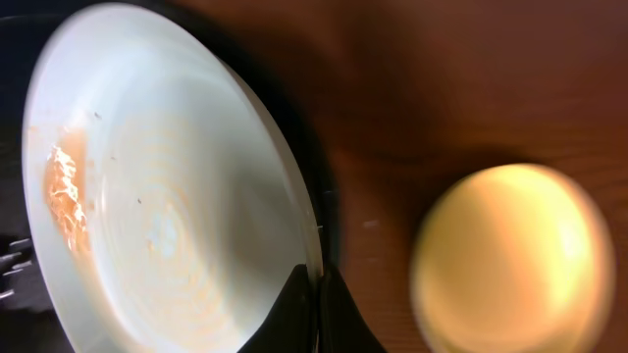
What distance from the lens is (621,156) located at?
0.33m

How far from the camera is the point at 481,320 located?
28.5 centimetres

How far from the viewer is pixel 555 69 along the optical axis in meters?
0.32

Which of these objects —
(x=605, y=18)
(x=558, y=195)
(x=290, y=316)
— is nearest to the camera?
(x=290, y=316)

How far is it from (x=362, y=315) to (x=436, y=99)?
199mm

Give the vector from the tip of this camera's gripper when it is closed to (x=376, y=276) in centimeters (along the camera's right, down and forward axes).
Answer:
(5.5, 4.9, 17.1)

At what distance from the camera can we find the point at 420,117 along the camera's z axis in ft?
0.93

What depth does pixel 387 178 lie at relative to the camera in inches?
10.72

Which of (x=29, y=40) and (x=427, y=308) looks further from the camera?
(x=427, y=308)

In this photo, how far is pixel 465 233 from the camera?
28.6cm

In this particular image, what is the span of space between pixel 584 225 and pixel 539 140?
9.7 centimetres

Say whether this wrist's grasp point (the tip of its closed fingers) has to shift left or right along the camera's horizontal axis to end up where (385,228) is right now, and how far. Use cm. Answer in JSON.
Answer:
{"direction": "right", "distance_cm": 6.3}

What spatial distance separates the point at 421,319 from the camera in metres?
0.27

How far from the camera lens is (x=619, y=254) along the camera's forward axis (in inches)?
12.69

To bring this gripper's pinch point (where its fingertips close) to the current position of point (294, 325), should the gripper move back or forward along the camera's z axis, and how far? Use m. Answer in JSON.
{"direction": "back", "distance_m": 0.033}

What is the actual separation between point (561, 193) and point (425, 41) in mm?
200

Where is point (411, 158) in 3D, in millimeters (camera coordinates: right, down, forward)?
(88, -15, 278)

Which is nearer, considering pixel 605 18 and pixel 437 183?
pixel 437 183

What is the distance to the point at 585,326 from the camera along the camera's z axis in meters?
0.31

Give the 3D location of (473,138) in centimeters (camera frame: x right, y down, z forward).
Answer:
(15.0, -3.4, 29.3)

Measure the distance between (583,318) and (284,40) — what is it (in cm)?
38.3

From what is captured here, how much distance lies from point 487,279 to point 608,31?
0.30 m

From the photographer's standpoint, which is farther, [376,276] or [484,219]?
[484,219]

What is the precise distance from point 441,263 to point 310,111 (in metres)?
0.17

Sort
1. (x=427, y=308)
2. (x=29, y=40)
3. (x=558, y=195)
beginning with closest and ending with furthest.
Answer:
1. (x=29, y=40)
2. (x=427, y=308)
3. (x=558, y=195)

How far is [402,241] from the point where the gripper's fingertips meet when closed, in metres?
0.20

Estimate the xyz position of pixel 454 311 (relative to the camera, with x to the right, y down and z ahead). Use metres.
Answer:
(0.127, 0.121, 0.280)
